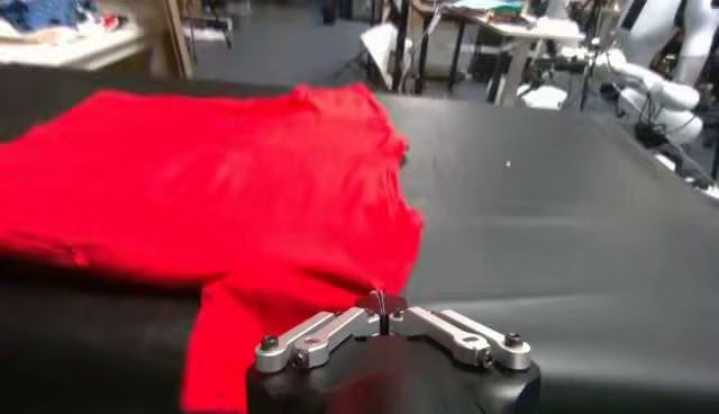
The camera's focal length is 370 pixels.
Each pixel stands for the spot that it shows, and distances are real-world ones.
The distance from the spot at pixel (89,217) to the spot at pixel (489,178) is 44.9 centimeters.
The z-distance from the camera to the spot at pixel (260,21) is 521.0 centimeters.
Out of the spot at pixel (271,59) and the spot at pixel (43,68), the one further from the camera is the spot at pixel (271,59).
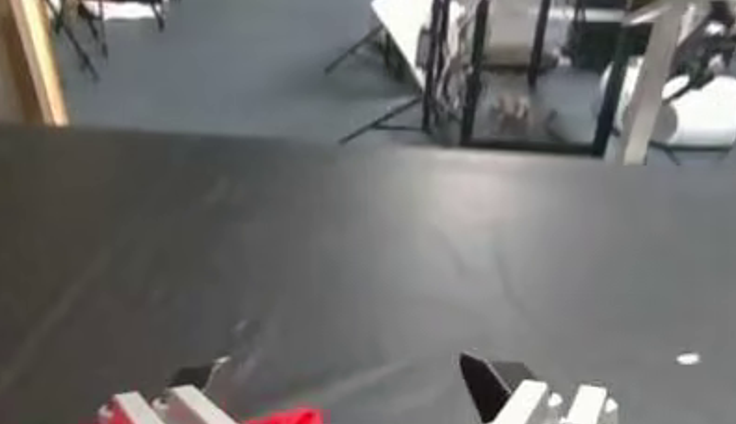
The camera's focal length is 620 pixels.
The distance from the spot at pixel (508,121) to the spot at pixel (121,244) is 241.5 centimeters.
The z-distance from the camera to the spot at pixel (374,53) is 359.6 centimeters.
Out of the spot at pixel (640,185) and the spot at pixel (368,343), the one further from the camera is the spot at pixel (640,185).
